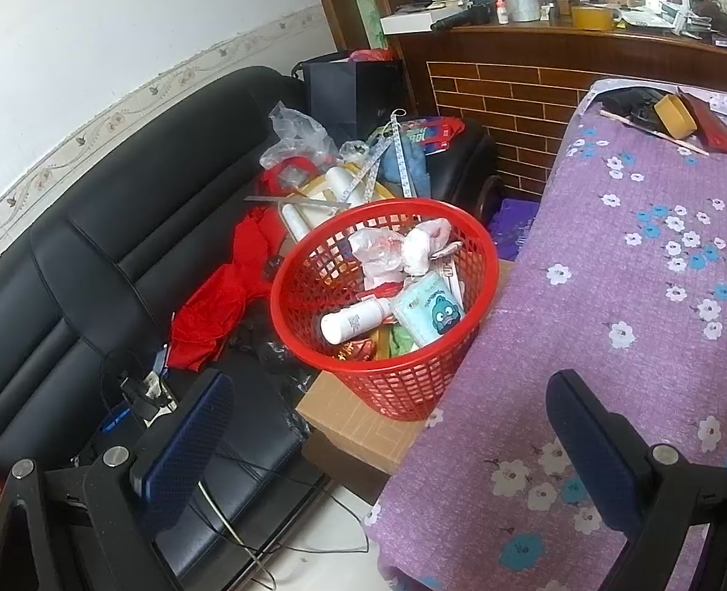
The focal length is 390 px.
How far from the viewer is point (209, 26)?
1049mm

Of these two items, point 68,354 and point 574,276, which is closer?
point 574,276

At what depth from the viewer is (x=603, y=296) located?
28.7 cm

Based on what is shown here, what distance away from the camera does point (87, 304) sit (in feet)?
2.68

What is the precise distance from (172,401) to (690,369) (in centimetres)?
87.0

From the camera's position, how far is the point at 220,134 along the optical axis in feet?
3.36

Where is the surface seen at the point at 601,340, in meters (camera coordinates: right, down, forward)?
(0.187, 0.039, 0.262)

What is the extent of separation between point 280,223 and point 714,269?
3.052 ft

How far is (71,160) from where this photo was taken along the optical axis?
879 millimetres

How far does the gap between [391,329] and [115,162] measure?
3.169ft

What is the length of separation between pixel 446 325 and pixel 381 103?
1.02 metres

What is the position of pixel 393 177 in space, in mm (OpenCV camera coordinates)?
(79, -314, 991)

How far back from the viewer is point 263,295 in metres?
0.92

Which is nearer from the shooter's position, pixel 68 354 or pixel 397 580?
pixel 397 580

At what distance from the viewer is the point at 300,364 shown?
0.75 meters

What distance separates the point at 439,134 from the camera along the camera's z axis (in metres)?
1.01

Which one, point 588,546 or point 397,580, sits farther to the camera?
point 397,580
